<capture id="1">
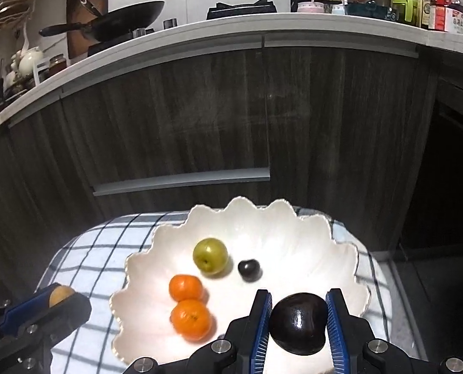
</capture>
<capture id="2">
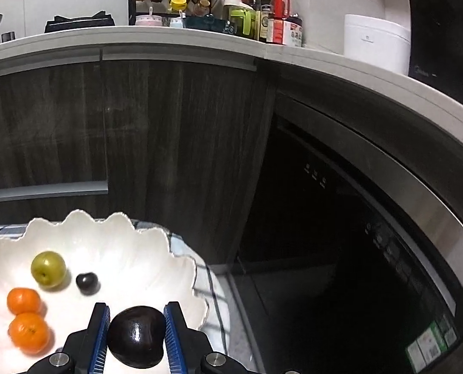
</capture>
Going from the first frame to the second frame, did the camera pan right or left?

right

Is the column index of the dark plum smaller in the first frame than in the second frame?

no

